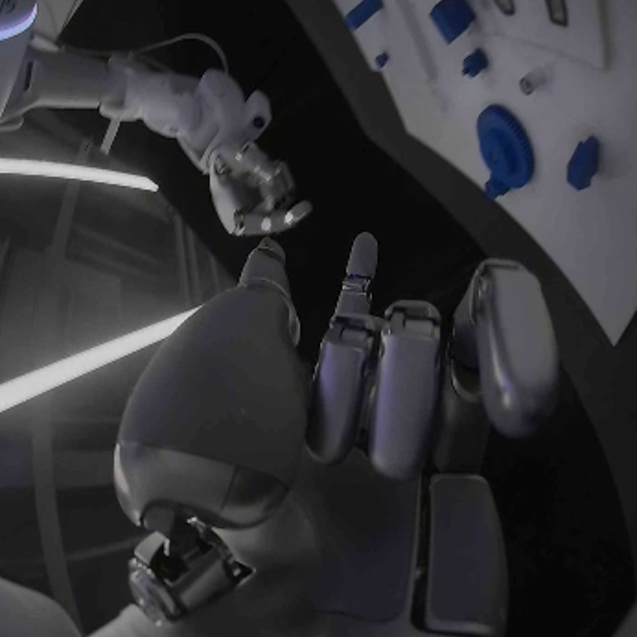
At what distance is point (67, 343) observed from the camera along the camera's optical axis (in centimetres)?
146.7

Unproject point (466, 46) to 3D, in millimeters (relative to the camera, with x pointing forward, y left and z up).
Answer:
(131, -121, 162)

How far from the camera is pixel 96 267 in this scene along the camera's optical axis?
195.0cm

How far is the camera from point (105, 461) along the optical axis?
1.366 m

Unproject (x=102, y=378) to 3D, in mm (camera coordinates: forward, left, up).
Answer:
(1659, 1841, -460)

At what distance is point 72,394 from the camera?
139.2 cm

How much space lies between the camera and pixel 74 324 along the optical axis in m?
1.579

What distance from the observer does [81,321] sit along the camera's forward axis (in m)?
1.658

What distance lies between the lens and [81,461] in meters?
1.216

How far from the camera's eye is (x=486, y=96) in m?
0.148

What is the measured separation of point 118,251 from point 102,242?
0.216 metres

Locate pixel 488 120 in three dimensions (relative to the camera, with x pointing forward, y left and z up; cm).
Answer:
(14.7, -13.5, 11.7)

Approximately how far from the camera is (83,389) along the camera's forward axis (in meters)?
1.491
